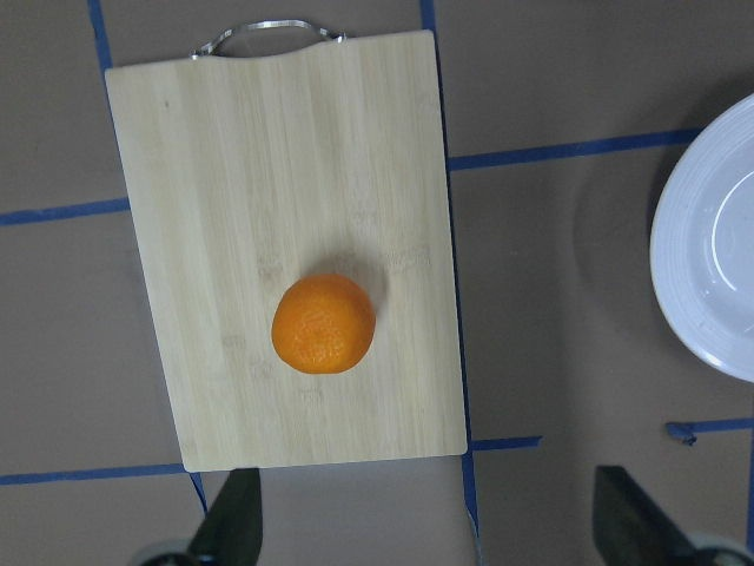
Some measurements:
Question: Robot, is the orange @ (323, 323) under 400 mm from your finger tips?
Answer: yes

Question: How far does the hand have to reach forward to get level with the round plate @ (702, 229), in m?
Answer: Along the tool axis, the round plate @ (702, 229) sits beyond the tool tip by 0.246 m.

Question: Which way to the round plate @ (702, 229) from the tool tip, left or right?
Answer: To reach the round plate @ (702, 229), the hand has to go right.

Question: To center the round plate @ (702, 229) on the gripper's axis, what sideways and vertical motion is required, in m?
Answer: The sideways and vertical offset from the gripper's axis to the round plate @ (702, 229) is 0.219 m right and 0.071 m up.

